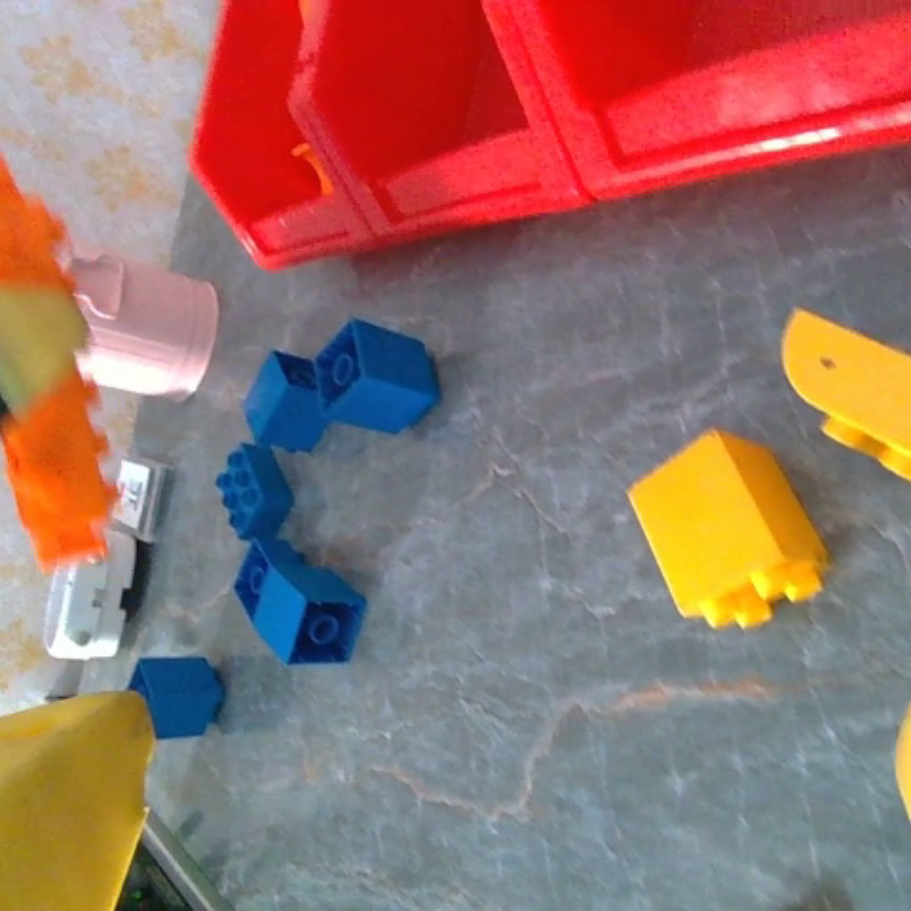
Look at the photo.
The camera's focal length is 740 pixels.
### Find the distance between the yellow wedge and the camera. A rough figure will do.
19 cm

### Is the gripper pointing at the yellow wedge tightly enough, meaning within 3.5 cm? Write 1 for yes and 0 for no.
0

